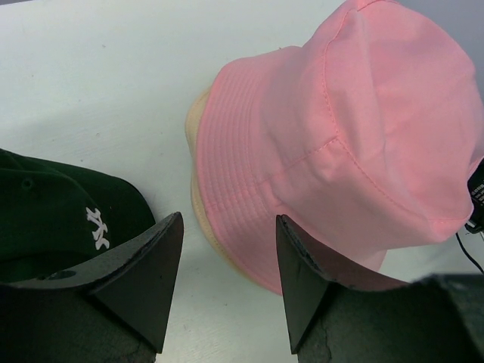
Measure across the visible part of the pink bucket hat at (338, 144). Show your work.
True span ≈ 23.1 cm
Edges: (194, 207), (475, 86)
Apparent span = sqrt((475 - 194)^2 + (207 - 86)^2) = 306 px
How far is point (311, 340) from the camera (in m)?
0.078
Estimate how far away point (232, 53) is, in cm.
44.7
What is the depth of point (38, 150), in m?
0.368
